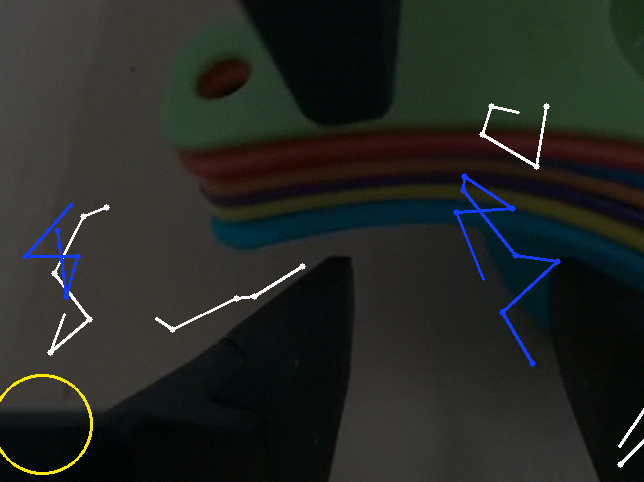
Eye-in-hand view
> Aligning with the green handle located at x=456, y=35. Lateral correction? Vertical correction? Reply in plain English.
0.0 inches to the left and 1.7 inches up in the gripper's own frame.
